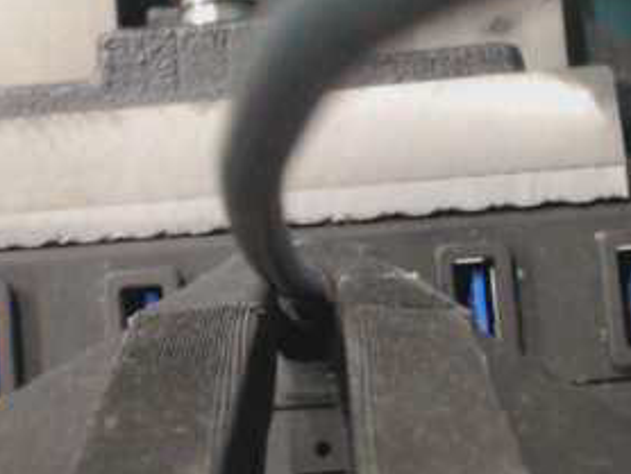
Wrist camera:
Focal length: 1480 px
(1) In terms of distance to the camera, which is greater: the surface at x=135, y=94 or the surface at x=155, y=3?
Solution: the surface at x=155, y=3
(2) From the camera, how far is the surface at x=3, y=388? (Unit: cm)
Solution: around 18.2 cm
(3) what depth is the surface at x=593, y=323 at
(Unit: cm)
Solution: around 18.5 cm
